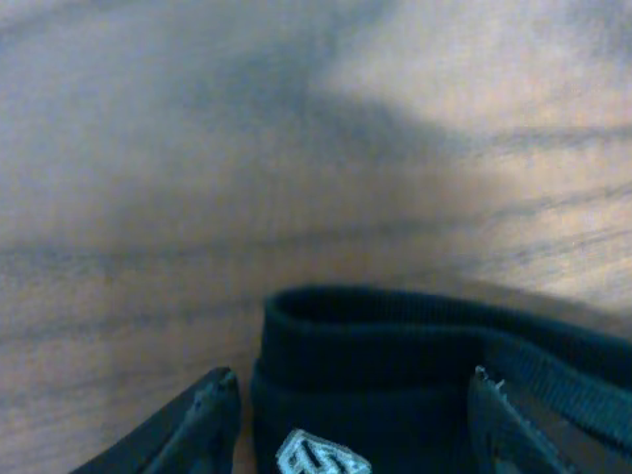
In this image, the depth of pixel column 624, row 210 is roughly 10.5 cm.
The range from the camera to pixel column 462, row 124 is 10.8 cm.
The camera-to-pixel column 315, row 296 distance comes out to 10.2 cm.
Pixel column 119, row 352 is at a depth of 10.2 cm.
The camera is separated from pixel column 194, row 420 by 7.3 cm.
